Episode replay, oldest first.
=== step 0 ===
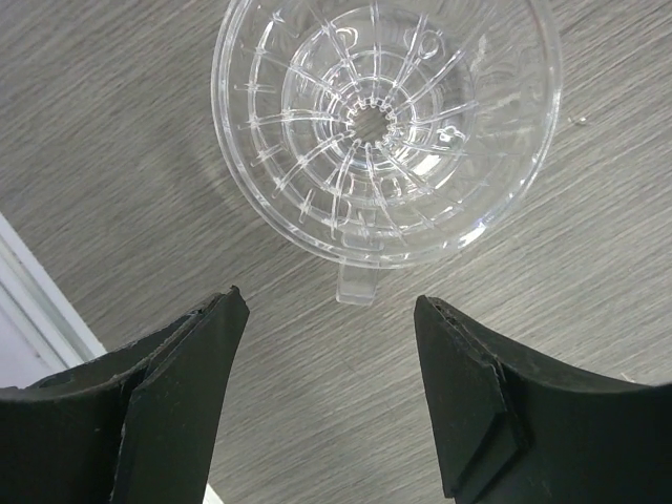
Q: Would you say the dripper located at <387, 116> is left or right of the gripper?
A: Right.
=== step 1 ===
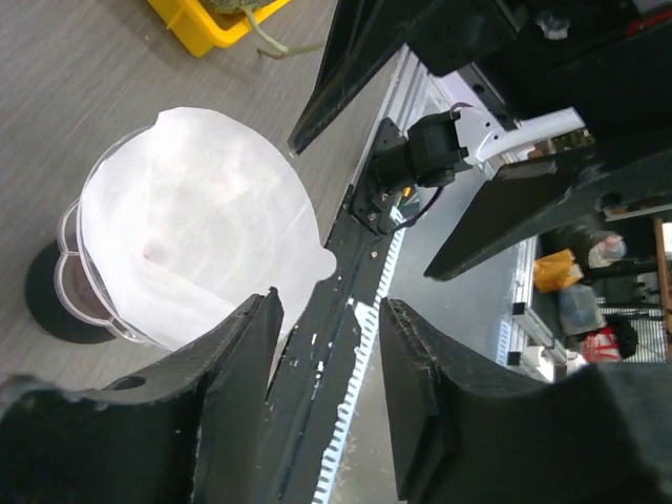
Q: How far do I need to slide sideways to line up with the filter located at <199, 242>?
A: 73 mm to the left.
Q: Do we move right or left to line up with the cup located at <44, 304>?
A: Left.
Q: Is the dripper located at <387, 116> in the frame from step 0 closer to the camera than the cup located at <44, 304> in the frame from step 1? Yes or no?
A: Yes.
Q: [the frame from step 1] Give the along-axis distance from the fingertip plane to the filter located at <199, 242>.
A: 73 mm.
